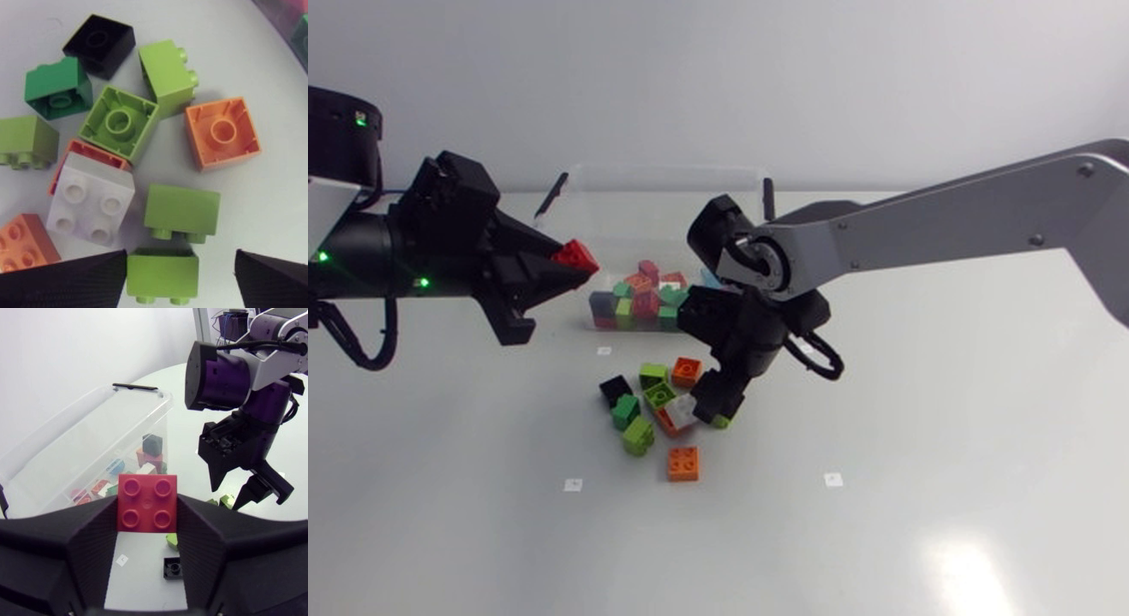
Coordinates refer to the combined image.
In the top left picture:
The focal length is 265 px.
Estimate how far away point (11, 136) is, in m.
0.11
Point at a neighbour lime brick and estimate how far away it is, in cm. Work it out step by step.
Location: (180, 213)
Endpoints: (146, 207), (217, 216)
Apparent size = √((217 − 146)² + (216 − 207)²) = 72 px
Physical size ≈ 3.1 cm
Depth = focal length × physical size ÷ apparent size = 265 × 3.1 ÷ 72 = 11.4 cm
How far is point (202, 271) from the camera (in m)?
0.14
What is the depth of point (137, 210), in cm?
14.4
